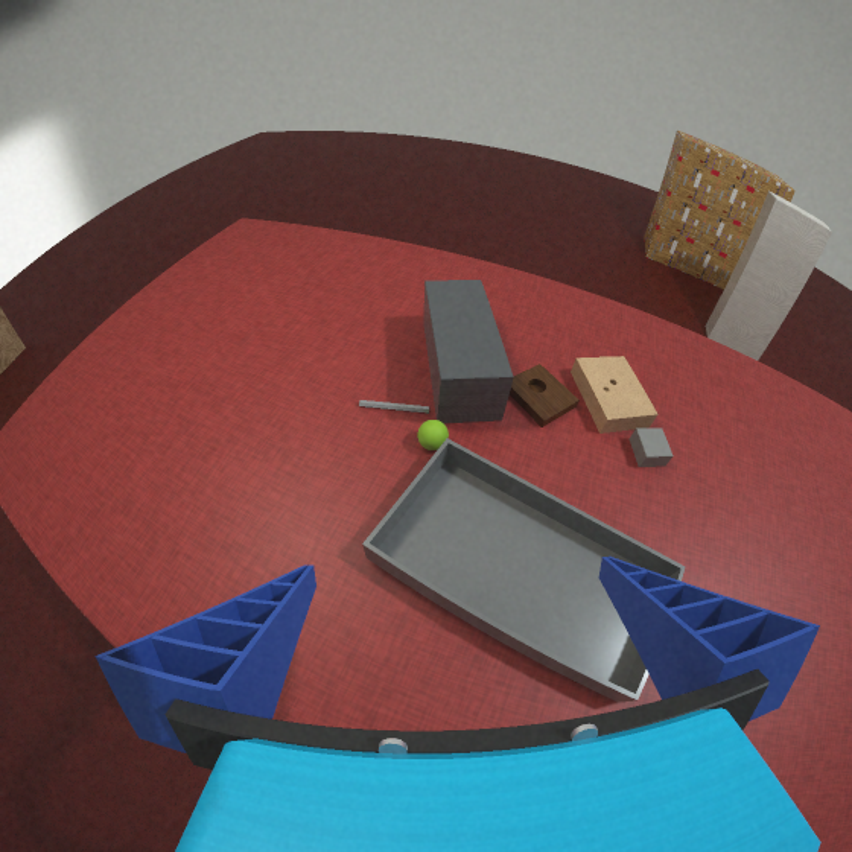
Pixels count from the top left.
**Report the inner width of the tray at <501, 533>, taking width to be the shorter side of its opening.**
0.116 m

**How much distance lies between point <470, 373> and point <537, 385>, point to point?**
0.120 m

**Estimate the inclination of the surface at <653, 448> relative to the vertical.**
88 degrees

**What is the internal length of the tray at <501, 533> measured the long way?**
0.238 m

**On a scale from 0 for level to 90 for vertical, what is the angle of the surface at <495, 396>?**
90 degrees

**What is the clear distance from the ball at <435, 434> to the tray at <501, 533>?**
0.005 m

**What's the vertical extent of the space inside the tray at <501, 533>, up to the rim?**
0.029 m

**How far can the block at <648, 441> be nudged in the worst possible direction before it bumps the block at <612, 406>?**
0.012 m

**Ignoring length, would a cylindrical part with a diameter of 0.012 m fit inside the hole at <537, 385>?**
Yes

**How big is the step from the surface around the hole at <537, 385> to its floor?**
0.010 m

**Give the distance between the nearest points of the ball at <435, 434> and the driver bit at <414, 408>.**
0.024 m

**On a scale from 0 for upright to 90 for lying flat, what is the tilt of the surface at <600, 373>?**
90 degrees

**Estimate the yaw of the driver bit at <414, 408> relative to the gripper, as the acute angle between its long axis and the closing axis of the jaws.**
7 degrees

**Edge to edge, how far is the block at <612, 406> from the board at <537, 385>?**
0.014 m

